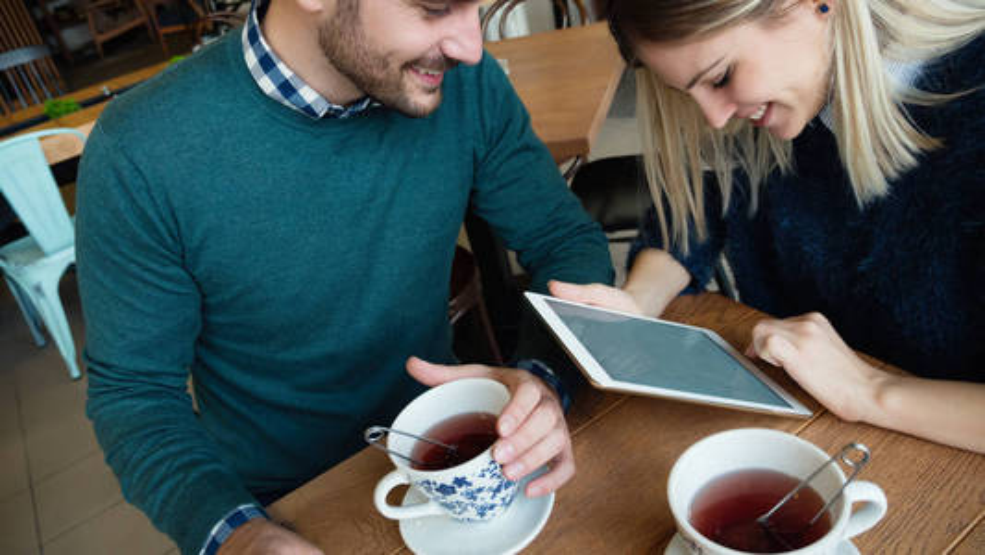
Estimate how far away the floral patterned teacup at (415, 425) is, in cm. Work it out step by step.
Edges: (374, 489), (519, 489)
Actual size: about 14.7 cm
Size in pixels = 519 - 374 = 145 px
Focal length: about 670 px
Depth = focal length * actual size / size in pixels = 670 * 14.7 / 145 = 67.9 cm
